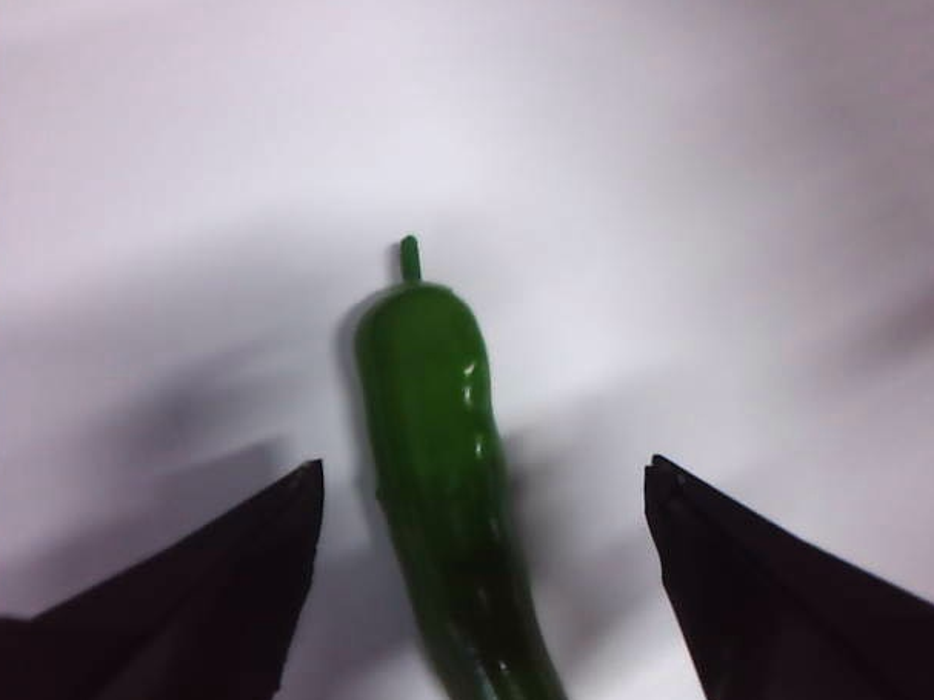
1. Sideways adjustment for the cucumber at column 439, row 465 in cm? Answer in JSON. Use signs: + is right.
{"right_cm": -1.1}
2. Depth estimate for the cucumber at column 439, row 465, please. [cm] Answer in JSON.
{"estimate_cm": 16.4}
